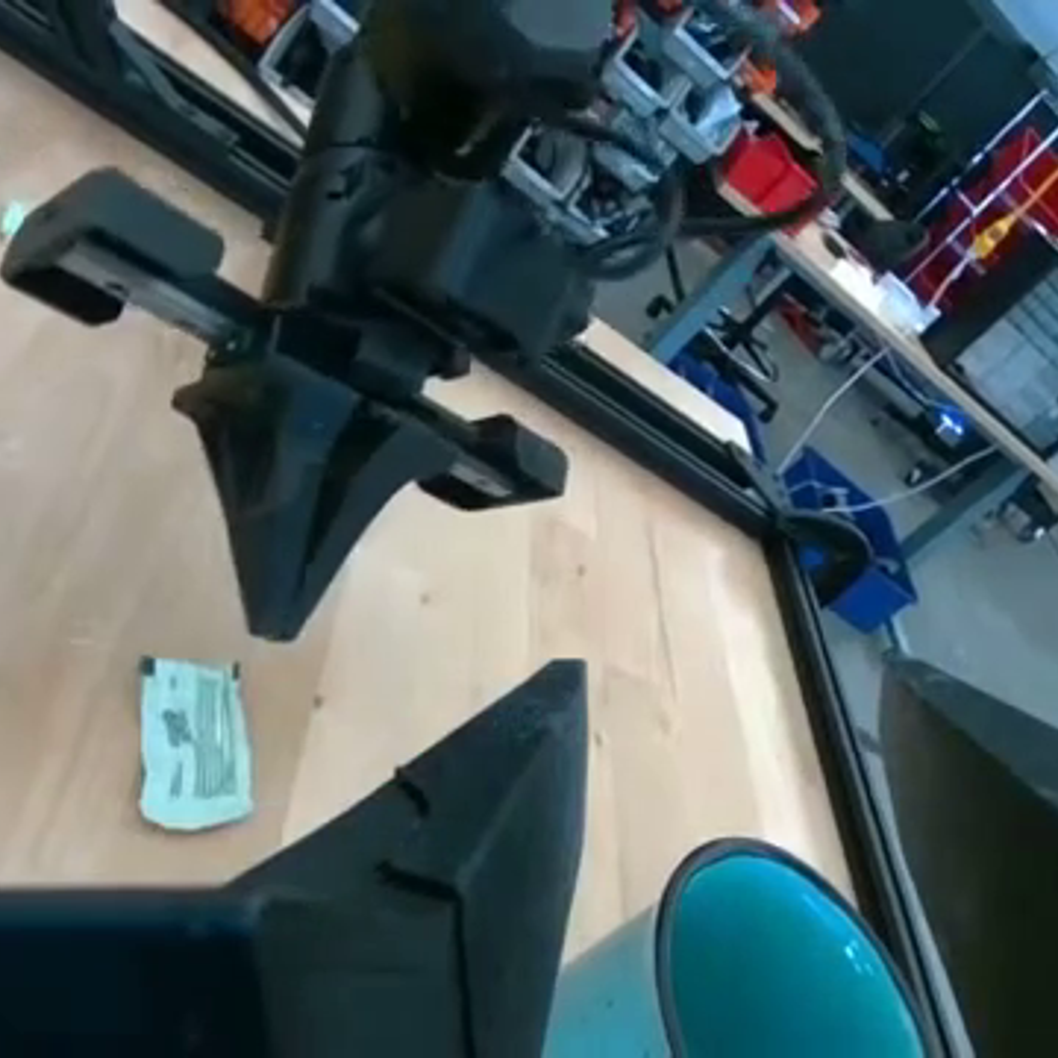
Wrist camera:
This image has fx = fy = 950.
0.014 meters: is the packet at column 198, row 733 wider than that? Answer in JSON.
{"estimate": true}

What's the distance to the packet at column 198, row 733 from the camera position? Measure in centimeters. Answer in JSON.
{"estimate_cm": 30.1}

